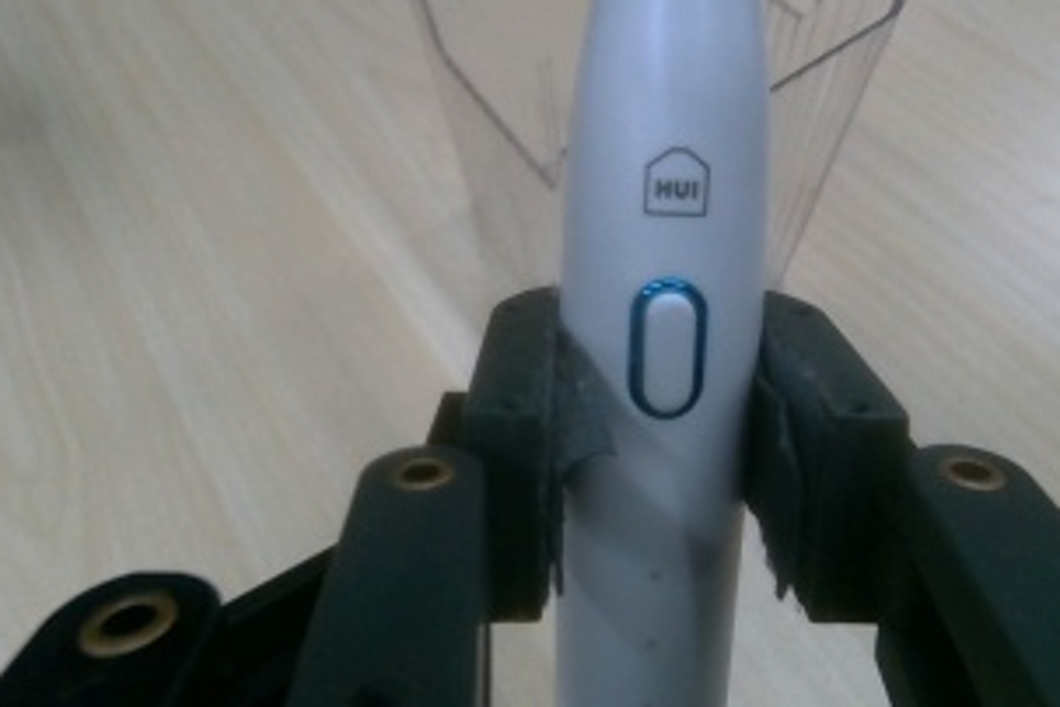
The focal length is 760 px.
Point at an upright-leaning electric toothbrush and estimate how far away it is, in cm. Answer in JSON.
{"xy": [666, 166], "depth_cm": 8.1}
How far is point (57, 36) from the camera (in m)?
0.37
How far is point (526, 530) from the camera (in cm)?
7.4
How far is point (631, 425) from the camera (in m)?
0.09
